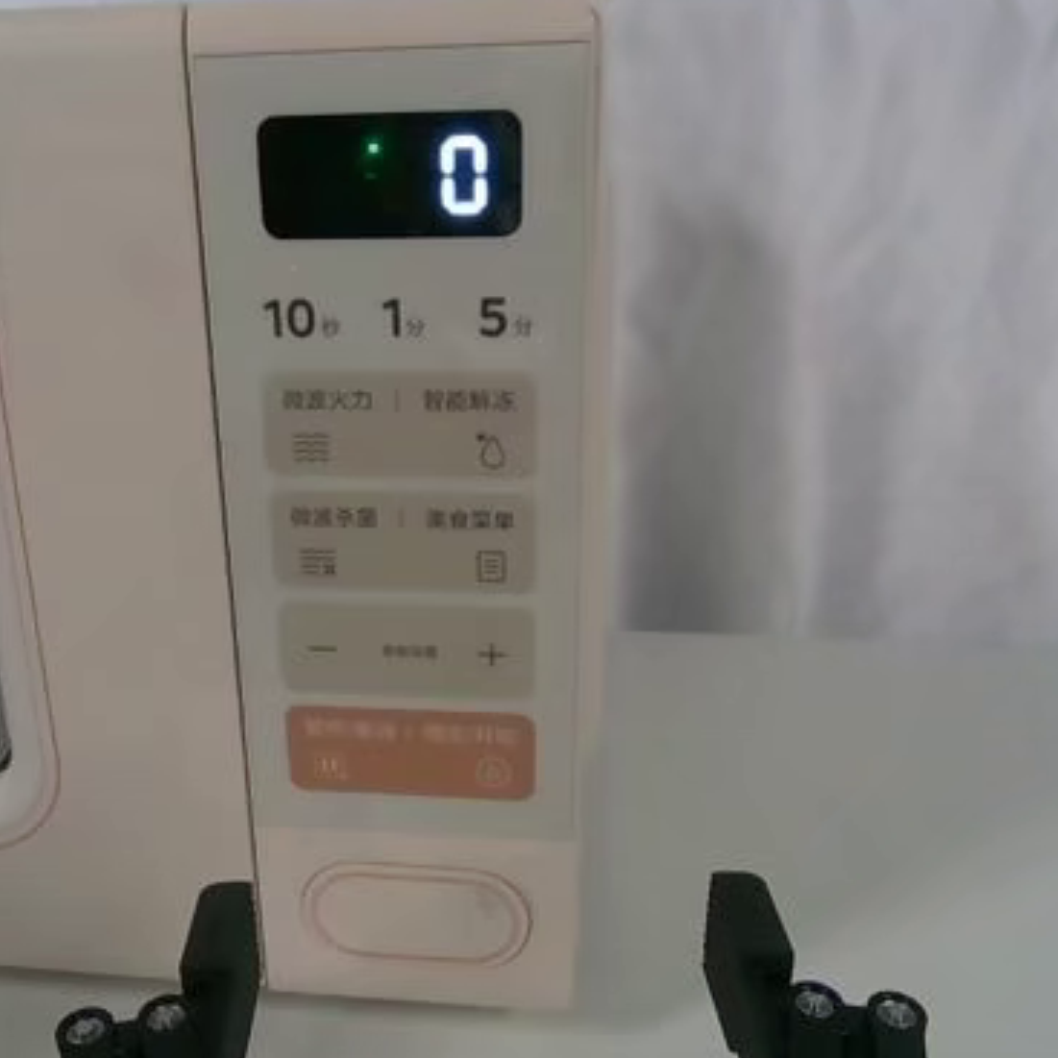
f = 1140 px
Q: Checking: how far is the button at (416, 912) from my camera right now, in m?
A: The button at (416, 912) sits about 0.283 m away.
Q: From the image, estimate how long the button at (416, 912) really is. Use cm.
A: About 5.6 cm, I think.
